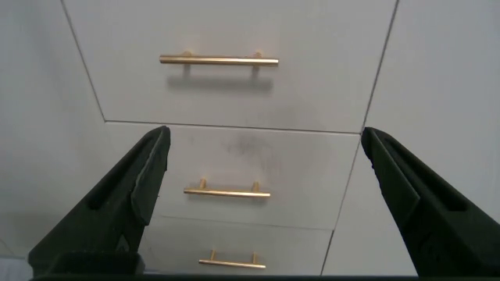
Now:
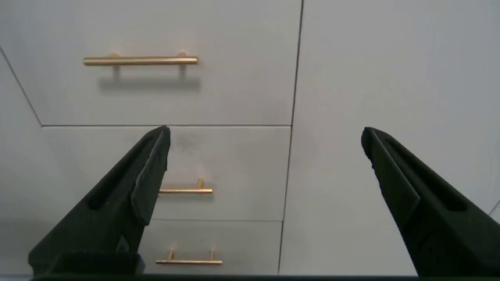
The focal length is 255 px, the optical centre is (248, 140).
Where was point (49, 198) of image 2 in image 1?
hidden
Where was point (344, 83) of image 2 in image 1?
[427, 91]
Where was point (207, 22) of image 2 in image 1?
[289, 21]
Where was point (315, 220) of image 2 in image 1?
[367, 232]
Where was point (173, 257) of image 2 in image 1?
[214, 258]
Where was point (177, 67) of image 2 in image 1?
[250, 68]
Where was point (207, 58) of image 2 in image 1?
[285, 60]
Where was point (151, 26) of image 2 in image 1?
[230, 24]
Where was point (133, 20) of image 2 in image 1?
[212, 18]
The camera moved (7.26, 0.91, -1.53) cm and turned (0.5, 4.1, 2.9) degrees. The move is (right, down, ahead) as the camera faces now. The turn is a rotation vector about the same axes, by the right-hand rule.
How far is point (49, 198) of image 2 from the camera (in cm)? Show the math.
Same point in image 1: hidden, so can't triangulate
Depth by eye ≈ 50.4 cm
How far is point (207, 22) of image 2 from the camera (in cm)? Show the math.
Same point in image 1: (289, 21)
Lens distortion: small
With the camera's turn undone = (289, 21) rotated by (-0.5, -4.1, -2.9) degrees = (264, 23)
Parallax in x = 264 - 207 = 57 px
Pixels from centre = 264 - 248 = 16 px
Depth = (focal length × move right - pixels from centre × move ahead) / parallax = (255 × 7.26 - 16 × (-1.53)) / 57 = (1851.3 - (-24.48)) / 57 = 1875.78 / 57 = 32.9 cm
